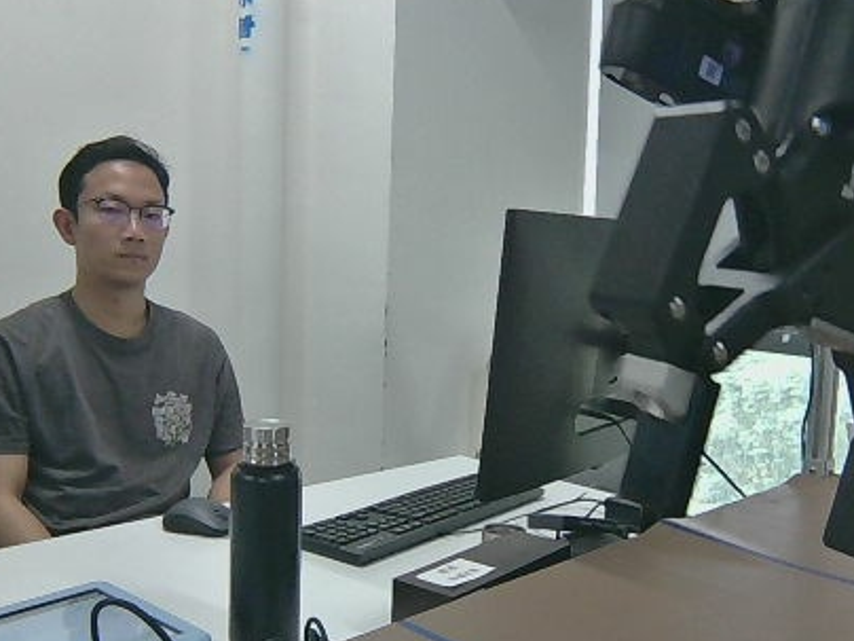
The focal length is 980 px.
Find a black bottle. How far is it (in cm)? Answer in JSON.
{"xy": [267, 496], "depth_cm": 95.8}
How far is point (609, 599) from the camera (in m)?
0.877
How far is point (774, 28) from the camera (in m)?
0.271
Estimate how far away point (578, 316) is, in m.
1.162
